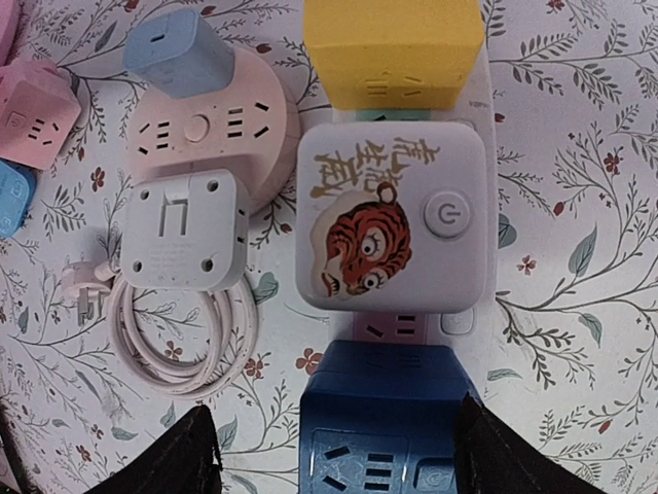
- Farther one, the white plug at column 391, row 221 or the surface at column 241, row 173? Format: JSON
- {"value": "surface at column 241, row 173"}
- Is the gap between the camera and the blue cube at column 391, row 412 smaller than 20 cm? Format: JSON
- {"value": true}
- Ranking the yellow cube at column 394, row 46 and the surface at column 613, row 390 by distance from the camera, which comes out farther? Format: JSON
- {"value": "surface at column 613, row 390"}
- What is the true 3D distance from the blue cube at column 391, row 412 to the yellow cube at column 394, row 46 in cm? Format: JSON
- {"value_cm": 11.3}
- Looking at this photo, is the surface at column 599, row 96 farther from the camera than the surface at column 59, row 72? Format: JSON
- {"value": false}
- Find the depth of the surface at column 270, row 463. Measure in cm. Format: JSON
- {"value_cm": 19.9}
- depth from camera for the surface at column 328, row 451
Measure in cm. Format: JSON
- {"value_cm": 10.1}
- Need depth of the surface at column 239, row 154 from the camera. Measure in cm. Format: JSON
- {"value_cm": 16.6}
